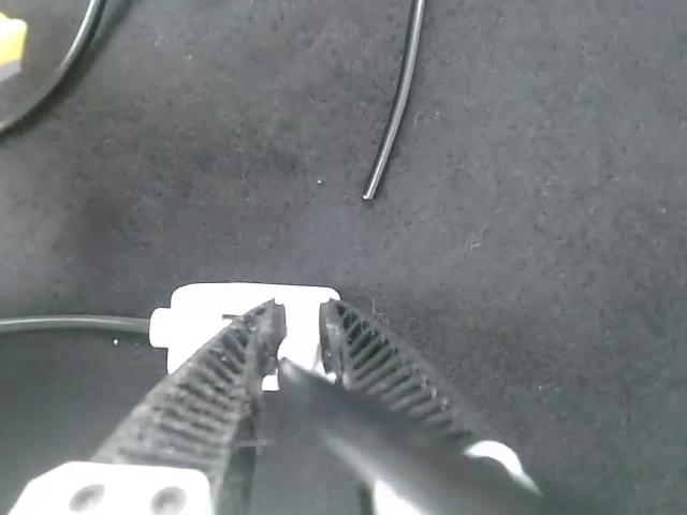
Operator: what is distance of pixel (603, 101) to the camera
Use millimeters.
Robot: The camera is 154 mm from pixel (603, 101).
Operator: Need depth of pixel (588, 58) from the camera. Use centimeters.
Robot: About 15.3 cm.
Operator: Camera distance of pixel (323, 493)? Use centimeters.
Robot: That's 15.7 cm.
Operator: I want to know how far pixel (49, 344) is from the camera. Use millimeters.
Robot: Around 156 mm.
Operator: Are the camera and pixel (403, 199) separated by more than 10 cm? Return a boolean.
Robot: true
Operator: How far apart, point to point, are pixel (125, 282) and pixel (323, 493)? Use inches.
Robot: Around 3.6 in, point to point.
